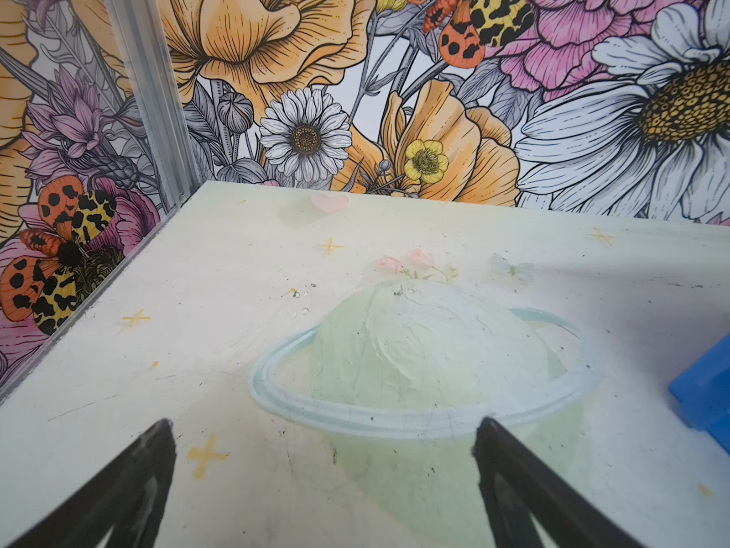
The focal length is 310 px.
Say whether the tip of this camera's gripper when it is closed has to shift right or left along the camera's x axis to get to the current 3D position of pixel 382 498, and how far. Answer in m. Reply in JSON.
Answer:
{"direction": "right", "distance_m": 0.022}

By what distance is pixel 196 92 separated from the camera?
378 millimetres

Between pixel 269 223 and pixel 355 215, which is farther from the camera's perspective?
pixel 355 215

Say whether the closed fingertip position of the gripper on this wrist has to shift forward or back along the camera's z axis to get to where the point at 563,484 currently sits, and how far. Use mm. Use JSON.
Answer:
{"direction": "back", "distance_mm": 18}

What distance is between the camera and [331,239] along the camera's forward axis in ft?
1.201

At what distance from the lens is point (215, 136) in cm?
41.3

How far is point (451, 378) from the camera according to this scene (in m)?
0.247

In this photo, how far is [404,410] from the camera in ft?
0.737

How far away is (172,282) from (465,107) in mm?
386

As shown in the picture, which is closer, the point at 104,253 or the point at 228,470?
the point at 228,470

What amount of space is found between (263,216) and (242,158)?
0.359 feet

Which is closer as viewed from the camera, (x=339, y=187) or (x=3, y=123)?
(x=3, y=123)

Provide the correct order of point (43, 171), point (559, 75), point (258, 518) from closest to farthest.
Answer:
1. point (258, 518)
2. point (43, 171)
3. point (559, 75)

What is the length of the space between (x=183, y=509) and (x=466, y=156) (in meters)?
0.442

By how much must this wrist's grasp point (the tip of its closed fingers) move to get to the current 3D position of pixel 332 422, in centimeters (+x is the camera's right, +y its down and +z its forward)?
(-1.1, 4.6, 11.7)

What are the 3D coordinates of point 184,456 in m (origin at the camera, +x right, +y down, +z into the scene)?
(-0.115, 0.108, 0.184)

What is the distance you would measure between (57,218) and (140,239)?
121 millimetres

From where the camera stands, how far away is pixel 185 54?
0.351m

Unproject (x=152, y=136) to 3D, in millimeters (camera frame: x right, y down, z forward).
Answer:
(-283, -171, 372)

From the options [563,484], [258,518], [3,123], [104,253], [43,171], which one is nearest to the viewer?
[563,484]

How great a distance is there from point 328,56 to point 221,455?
390mm

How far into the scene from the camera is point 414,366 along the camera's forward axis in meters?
0.251

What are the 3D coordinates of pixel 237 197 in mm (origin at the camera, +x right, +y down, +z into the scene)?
(-185, -104, 422)

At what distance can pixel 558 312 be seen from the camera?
31.1 cm

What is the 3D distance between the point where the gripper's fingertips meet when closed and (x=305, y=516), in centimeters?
11.3

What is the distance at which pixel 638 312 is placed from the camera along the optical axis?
0.321m

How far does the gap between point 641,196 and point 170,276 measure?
594 millimetres
